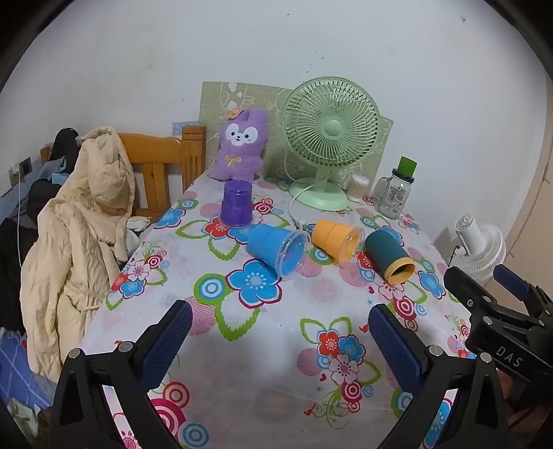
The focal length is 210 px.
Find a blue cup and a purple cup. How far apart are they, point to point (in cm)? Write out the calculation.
Blue cup: pixel (283, 248), depth ≈ 29.0 cm
Purple cup: pixel (237, 209), depth ≈ 38.8 cm
Difference across the image ≈ 10.8 cm
Depth difference = 38.8 − 29.0 = 9.8 cm
Total distance = √(difference across the image² + depth difference²) = √(10.8² + 9.8²) = 14.6 cm
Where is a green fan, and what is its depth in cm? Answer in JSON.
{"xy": [331, 119], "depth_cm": 36.6}
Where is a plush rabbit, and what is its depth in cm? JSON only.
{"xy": [242, 136], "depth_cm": 51.4}
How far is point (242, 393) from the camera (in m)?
0.183
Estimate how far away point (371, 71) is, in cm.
43.6
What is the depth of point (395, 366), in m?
0.074
